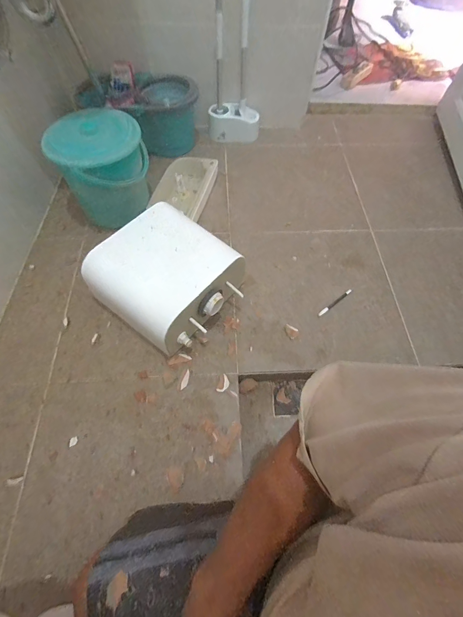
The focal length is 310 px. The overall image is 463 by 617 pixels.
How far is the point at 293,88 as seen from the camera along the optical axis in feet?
4.039

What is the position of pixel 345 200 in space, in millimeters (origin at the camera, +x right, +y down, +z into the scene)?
(429, -406, 1150)

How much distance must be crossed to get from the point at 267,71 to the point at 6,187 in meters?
1.002

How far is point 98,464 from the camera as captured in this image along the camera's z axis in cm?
71.6

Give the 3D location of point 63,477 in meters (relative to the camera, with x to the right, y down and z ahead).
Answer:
(-0.385, 0.388, 0.701)

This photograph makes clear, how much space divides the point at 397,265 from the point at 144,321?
0.822m

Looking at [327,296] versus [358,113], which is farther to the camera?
[358,113]

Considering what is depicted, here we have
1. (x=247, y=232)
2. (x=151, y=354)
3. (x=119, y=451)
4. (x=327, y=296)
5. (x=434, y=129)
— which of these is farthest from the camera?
(x=434, y=129)

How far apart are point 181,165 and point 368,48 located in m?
1.218

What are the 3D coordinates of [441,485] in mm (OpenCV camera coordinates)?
(106, 89, 155)

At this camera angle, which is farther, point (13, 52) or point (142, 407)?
point (13, 52)

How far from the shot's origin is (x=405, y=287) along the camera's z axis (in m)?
0.971

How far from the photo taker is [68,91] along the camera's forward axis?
112.9 centimetres

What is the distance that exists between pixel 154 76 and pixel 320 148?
69.9 centimetres

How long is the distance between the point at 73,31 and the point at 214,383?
4.043ft

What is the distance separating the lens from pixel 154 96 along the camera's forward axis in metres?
1.191

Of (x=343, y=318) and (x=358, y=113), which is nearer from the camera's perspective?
(x=343, y=318)

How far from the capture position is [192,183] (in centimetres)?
111.3

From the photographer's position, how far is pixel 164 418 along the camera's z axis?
0.759m

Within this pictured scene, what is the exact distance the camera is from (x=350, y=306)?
0.922 meters

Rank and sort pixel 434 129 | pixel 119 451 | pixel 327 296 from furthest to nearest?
pixel 434 129, pixel 327 296, pixel 119 451

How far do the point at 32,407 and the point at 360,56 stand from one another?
76.25 inches

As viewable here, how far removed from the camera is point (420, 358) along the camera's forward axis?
2.818 ft
